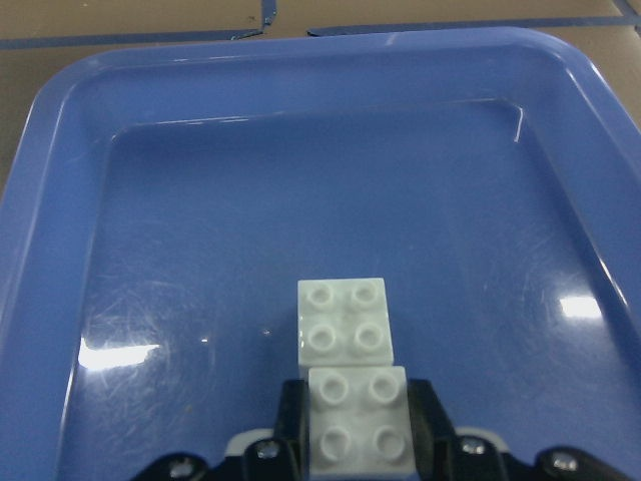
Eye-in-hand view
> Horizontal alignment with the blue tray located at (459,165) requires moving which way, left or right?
Hmm, right.
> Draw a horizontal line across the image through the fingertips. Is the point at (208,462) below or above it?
The point at (208,462) appears below the fingertips in the image.
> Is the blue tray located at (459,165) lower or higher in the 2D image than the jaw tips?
The blue tray located at (459,165) is higher in the 2D image.
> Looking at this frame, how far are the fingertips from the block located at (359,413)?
About 0.018 metres.
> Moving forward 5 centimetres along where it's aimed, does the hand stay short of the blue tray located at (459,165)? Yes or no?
yes
